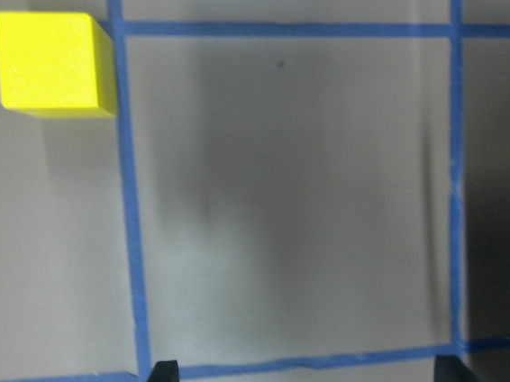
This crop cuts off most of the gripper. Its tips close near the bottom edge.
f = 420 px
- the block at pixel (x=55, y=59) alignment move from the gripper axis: 13.1 cm to the left, 13.7 cm up
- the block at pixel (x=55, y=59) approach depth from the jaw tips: 8.3 cm
